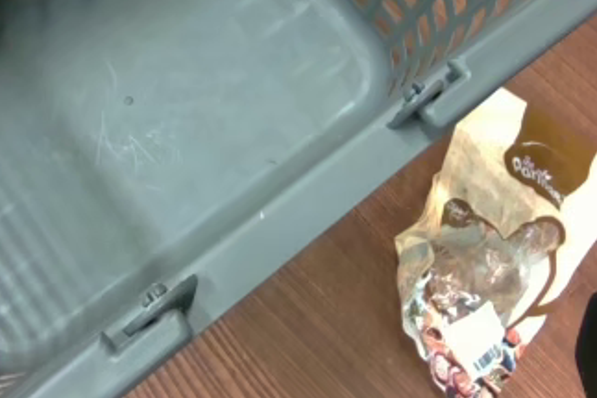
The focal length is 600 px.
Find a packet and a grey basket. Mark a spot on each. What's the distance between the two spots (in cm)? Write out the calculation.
Packet: at (527, 195), depth ≈ 43.1 cm
Grey basket: at (104, 12), depth ≈ 44.7 cm
Difference across the image ≈ 33.7 cm
Depth difference = 44.7 - 43.1 = 1.6 cm
Straight-line distance = sqrt(difference across the image^2 + depth difference^2) = sqrt(33.7^2 + 1.6^2) = 33.7 cm
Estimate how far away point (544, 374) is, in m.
0.431
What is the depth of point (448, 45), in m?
0.350
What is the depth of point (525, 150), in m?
0.437
